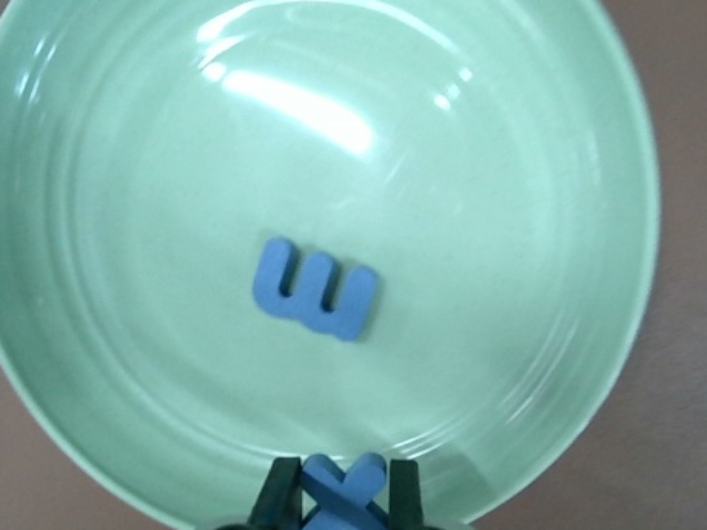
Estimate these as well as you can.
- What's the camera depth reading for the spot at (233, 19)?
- 18.2 cm
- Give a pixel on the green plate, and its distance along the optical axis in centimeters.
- (83, 99), 18.8 cm
